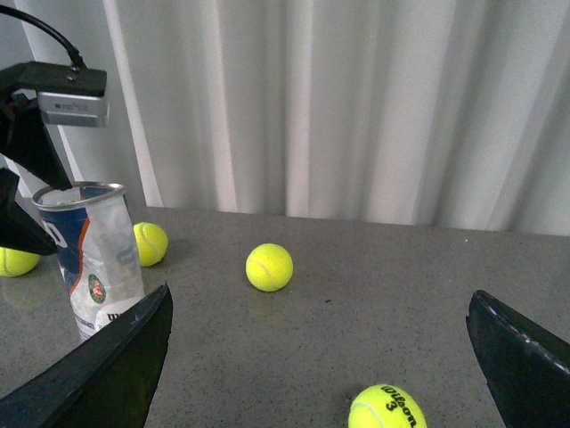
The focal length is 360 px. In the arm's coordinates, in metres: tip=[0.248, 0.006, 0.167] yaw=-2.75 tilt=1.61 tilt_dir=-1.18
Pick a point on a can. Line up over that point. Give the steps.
Can: at (85, 218)
Where the gripper would land: below the image
Offset right in the image ≈ -0.184 m
Offset up in the image ≈ 0.191 m
Image right, in the arm's axes = (cos(yaw), sin(yaw)) = (cos(-2.75), sin(-2.75)) = (-0.924, -0.382)
Image up, in the arm's axes = (-sin(yaw), cos(yaw)) = (0.382, -0.924)
Move = offset right × image right + offset up × image up = -0.184 × (-0.924, -0.382) + 0.191 × (0.382, -0.924) = (0.243, -0.106) m
Goal = tip + move = (0.248, 0.006) + (0.243, -0.106) = (0.491, -0.100) m
Distance to move = √(0.243² + (-0.106)²) = 0.265 m
Already lined up (within 0.02 m)? 0.265 ≥ 0.02, so no
